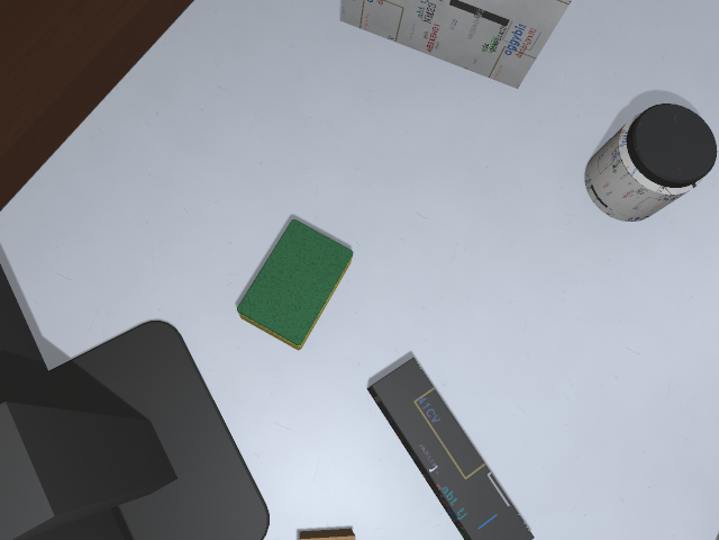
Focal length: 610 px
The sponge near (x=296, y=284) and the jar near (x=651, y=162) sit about 0.337 meters from each other.
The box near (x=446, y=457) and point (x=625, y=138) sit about 0.335 meters from each other.
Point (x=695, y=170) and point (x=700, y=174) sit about 0.006 meters from each other.
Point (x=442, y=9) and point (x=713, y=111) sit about 0.337 meters from each other.
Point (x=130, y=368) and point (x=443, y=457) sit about 0.285 meters from each other.
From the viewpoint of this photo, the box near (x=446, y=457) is 0.518 meters away.
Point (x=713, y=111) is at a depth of 0.682 meters.
